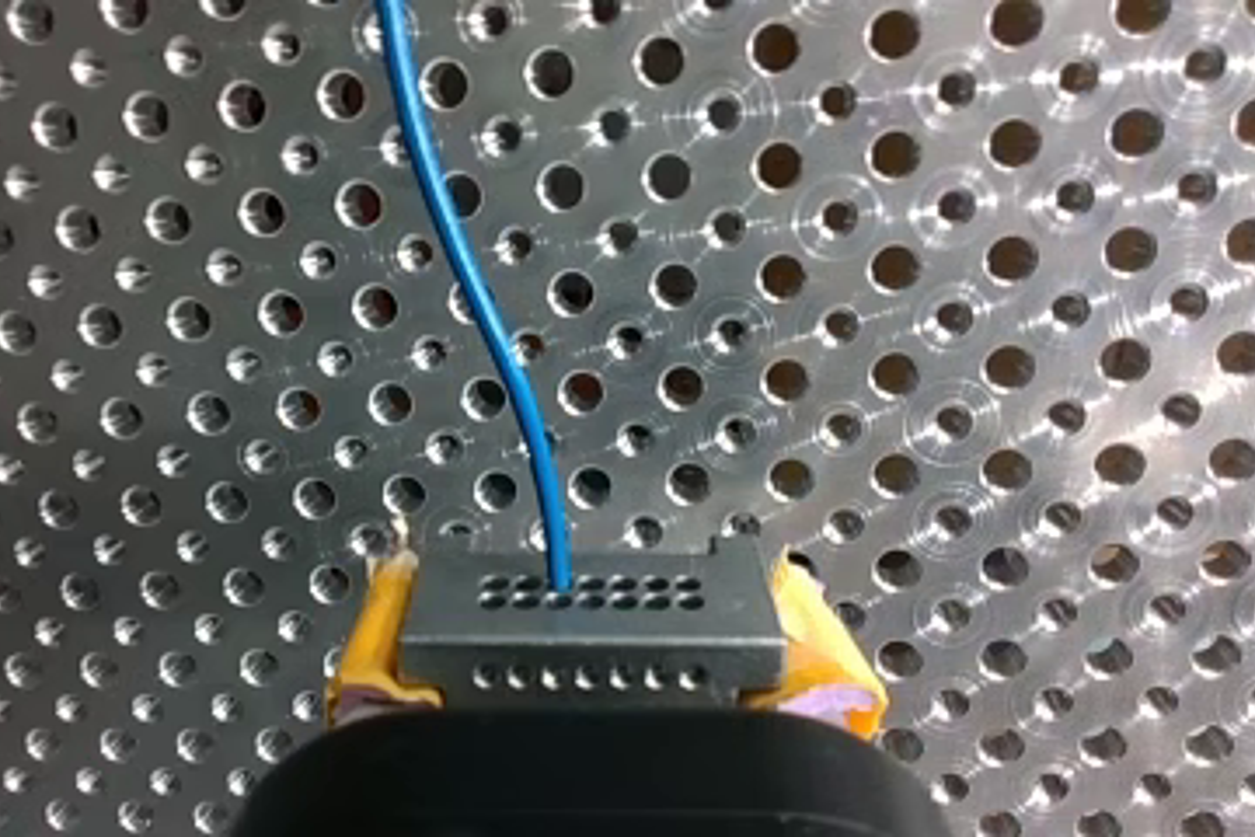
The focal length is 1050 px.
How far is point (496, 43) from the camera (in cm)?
19.2
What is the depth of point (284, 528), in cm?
22.9
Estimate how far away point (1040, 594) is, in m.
0.208
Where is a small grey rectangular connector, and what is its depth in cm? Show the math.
Pixel: (660, 636)
Edges: (405, 626), (778, 621)
Apparent size = √((778 − 405)² + (626 − 621)²) = 373 px
Physical size ≈ 3.9 cm
Depth = focal length × physical size / apparent size = 1050 × 3.9 / 373 = 11.0 cm
